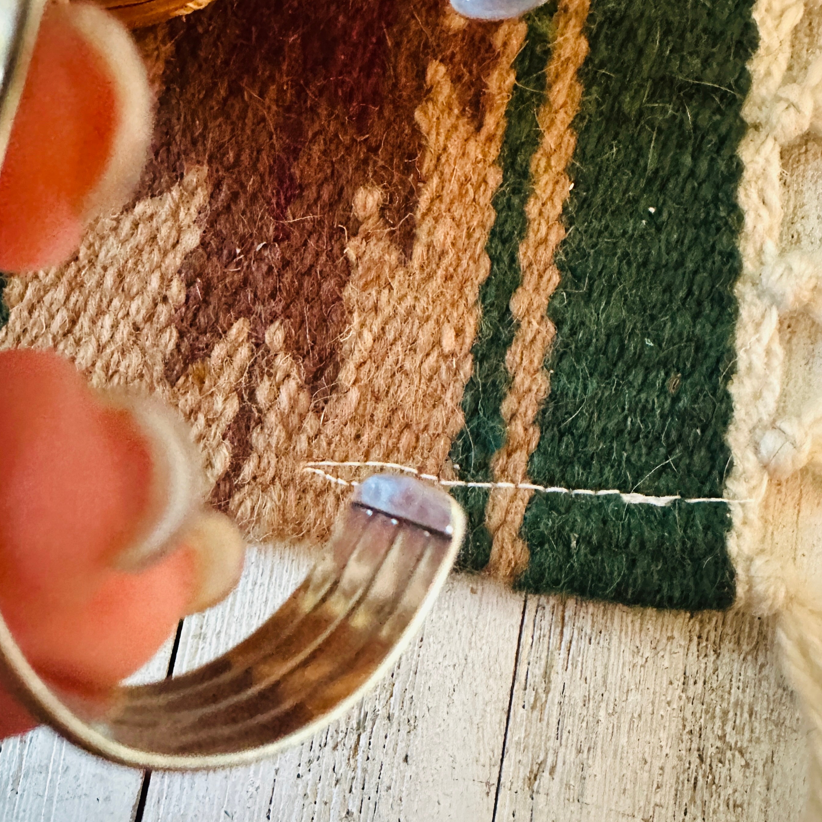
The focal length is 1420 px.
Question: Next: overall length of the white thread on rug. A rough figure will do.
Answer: Approximately 3 inches.

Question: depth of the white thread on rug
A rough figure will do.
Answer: Around 11 inches.

